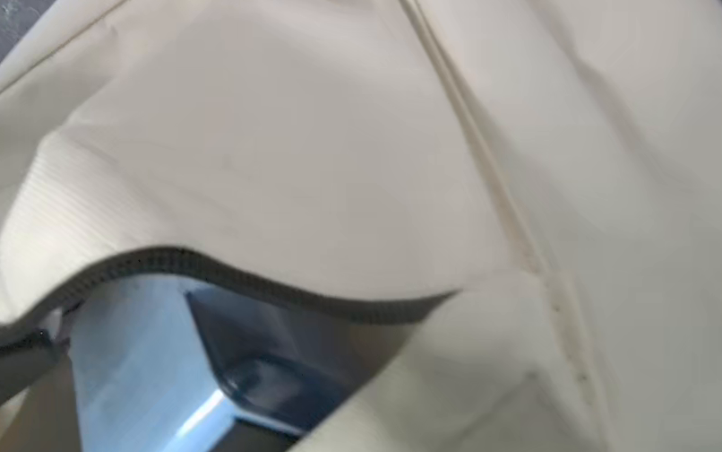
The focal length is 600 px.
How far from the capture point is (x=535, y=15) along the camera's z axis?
193mm

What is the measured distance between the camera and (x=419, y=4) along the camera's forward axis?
0.20 meters

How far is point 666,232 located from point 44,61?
0.746 ft

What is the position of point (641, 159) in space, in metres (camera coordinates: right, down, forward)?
(0.070, -0.017, 0.180)

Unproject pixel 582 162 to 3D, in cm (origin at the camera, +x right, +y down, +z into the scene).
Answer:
(5.5, -1.6, 17.5)

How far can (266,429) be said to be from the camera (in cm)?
13.5

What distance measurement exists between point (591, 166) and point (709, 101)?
0.04 metres

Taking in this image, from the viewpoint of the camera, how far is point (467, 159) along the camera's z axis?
6.89 inches

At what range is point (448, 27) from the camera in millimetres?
192

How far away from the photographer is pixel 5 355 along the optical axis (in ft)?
0.44

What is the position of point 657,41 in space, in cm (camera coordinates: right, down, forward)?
(7.9, -4.9, 18.9)

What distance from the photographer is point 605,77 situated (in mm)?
188

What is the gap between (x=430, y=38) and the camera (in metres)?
0.20

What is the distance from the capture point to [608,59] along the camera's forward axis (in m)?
0.19
